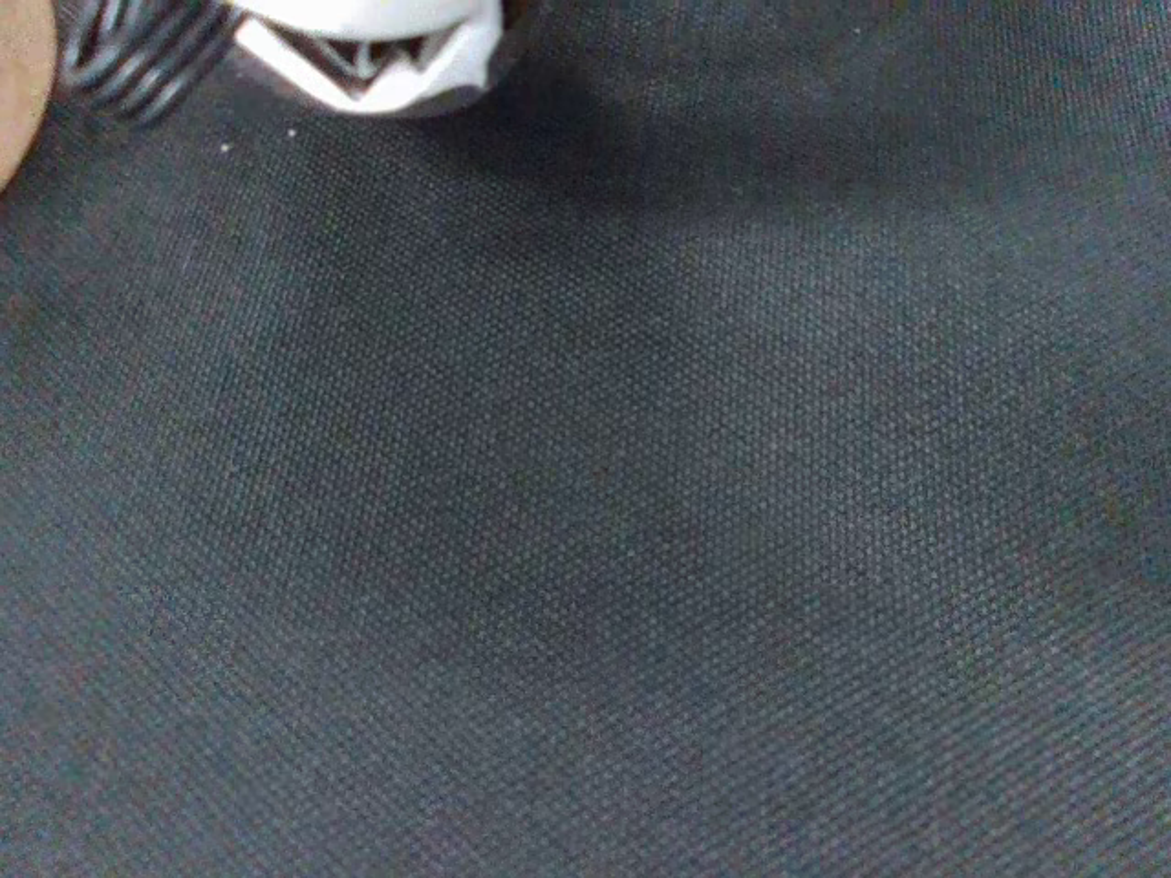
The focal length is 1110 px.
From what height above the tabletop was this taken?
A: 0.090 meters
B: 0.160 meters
A

